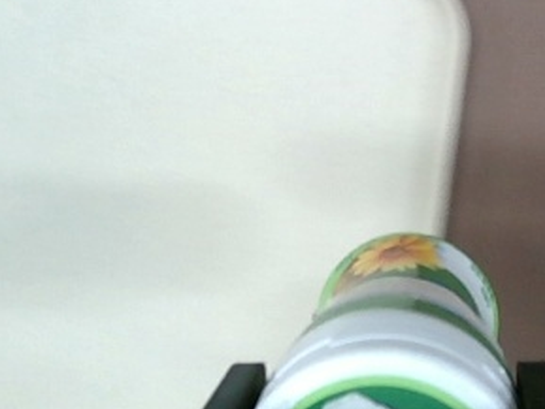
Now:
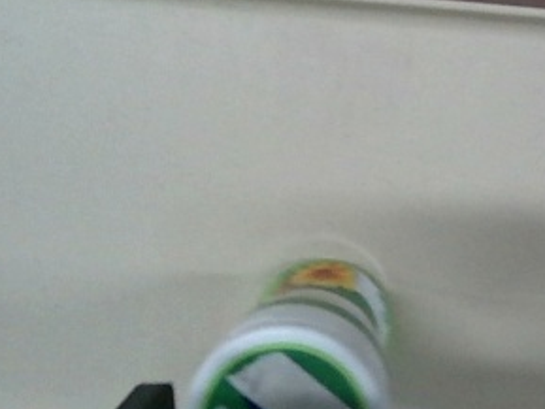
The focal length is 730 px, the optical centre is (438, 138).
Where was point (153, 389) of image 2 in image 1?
on the gripper
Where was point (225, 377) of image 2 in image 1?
moved
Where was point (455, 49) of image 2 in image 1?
out of view
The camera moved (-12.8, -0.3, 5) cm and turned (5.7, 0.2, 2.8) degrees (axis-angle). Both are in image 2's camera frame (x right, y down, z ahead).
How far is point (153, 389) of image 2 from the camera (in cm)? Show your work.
In image 1: it moves with the camera, so can't triangulate
Depth by eye ≈ 13.1 cm
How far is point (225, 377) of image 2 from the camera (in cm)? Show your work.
In image 1: it moved, so can't triangulate
Depth by eye ≈ 17.9 cm
